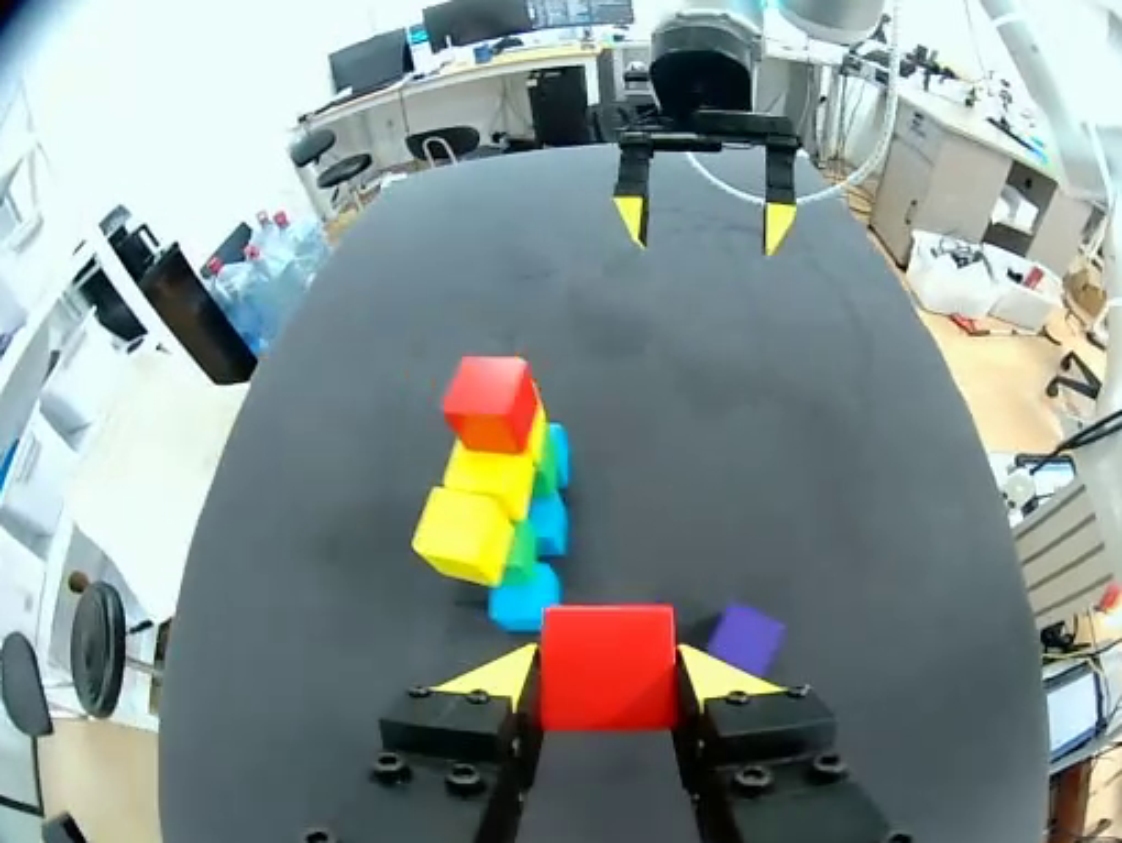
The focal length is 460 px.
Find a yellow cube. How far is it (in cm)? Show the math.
Location: (465, 531)
Endpoints: (418, 524), (508, 546)
Size in the image = √((508 - 418)² + (546 - 524)²) = 93 px
True size ≈ 4.0 cm
Distance = focal length × true size / size in the image = 460 × 4.0 / 93 = 19.8 cm
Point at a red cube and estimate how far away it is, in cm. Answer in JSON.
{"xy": [608, 654], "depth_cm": 9.8}
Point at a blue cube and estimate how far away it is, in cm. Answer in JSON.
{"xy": [513, 604], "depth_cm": 22.7}
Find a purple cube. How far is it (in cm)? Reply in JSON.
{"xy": [749, 637], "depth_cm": 21.1}
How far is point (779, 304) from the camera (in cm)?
37.0
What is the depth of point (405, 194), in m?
0.564
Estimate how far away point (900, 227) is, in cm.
149.0
